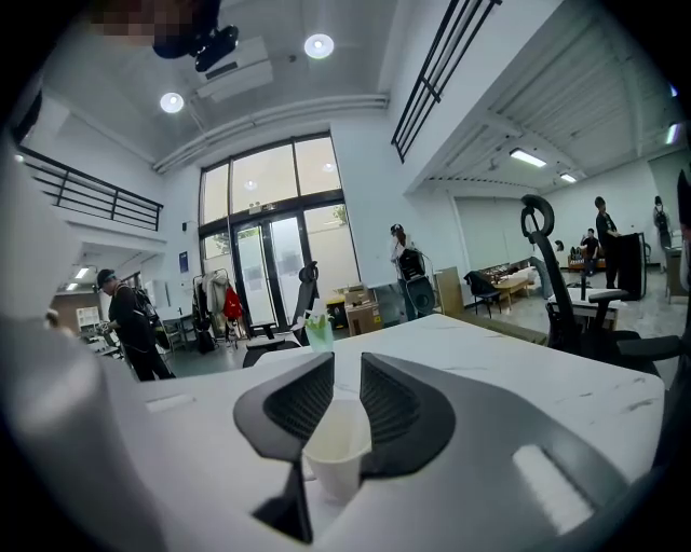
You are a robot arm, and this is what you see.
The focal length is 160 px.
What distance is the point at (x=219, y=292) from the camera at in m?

2.57 m

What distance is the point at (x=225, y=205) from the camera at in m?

3.08 m

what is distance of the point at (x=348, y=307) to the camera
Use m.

2.43 m

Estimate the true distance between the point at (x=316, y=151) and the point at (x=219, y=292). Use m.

3.63 m

